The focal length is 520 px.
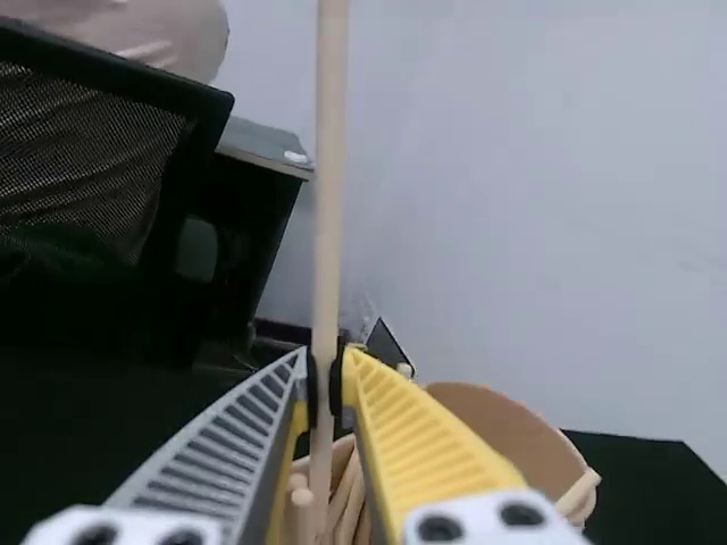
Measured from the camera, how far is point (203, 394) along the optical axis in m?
0.43

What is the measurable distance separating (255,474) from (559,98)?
3.352 ft

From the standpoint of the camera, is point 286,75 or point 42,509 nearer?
point 42,509

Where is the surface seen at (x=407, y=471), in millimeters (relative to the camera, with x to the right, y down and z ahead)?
(9, 34, 86)

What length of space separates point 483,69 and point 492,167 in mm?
250

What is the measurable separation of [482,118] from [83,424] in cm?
99.5

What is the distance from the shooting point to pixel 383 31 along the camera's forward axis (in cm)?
129.1

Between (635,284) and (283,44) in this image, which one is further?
(283,44)

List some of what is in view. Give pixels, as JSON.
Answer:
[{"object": "chopstick", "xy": [331, 170]}]

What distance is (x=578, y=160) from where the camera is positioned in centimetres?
89.5

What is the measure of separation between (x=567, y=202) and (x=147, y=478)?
92.4 centimetres

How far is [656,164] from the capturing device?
2.562 feet

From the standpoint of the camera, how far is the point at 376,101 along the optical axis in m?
1.36

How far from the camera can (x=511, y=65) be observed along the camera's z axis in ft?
3.55

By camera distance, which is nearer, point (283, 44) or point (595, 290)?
point (595, 290)

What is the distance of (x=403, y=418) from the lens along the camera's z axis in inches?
3.91

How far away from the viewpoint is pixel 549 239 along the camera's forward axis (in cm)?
91.2

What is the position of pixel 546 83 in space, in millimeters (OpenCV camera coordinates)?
(374, -349, 992)
